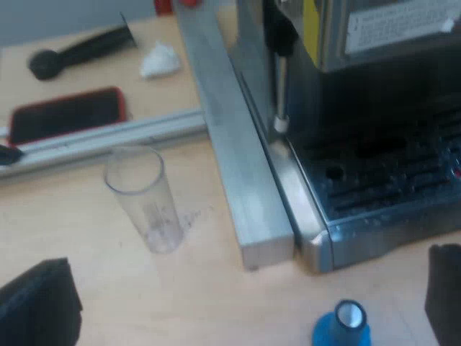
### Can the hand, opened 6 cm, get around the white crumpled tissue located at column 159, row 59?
Yes.

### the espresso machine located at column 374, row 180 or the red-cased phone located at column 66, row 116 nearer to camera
Depth-wise, of the espresso machine located at column 374, row 180 and the red-cased phone located at column 66, row 116, the nearer is the espresso machine.

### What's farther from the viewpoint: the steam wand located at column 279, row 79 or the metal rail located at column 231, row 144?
Between the steam wand located at column 279, row 79 and the metal rail located at column 231, row 144, the greater distance from the camera belongs to the metal rail.

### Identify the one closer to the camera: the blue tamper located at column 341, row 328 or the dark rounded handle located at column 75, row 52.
The nearer to the camera, of the blue tamper located at column 341, row 328 and the dark rounded handle located at column 75, row 52, is the blue tamper.

